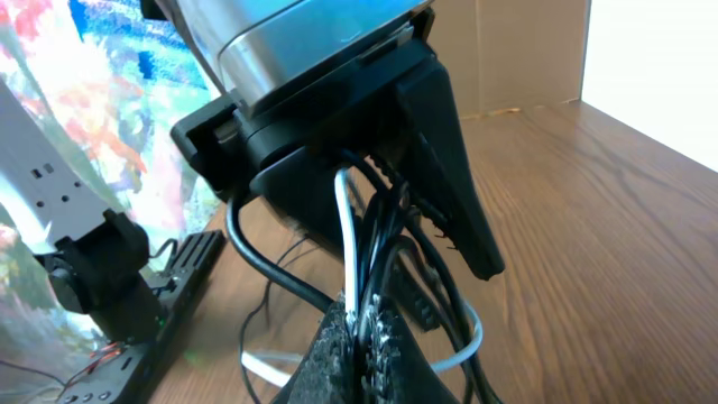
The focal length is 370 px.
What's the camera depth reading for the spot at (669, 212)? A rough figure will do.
The camera is 453mm from the spot at (669, 212).
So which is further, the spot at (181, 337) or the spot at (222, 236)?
My answer is the spot at (222, 236).
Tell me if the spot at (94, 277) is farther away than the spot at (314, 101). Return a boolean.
true
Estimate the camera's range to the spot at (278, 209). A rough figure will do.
115mm from the camera.
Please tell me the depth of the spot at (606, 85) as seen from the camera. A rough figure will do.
Close to 726mm.
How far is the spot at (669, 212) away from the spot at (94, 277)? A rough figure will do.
Around 658mm, point to point.
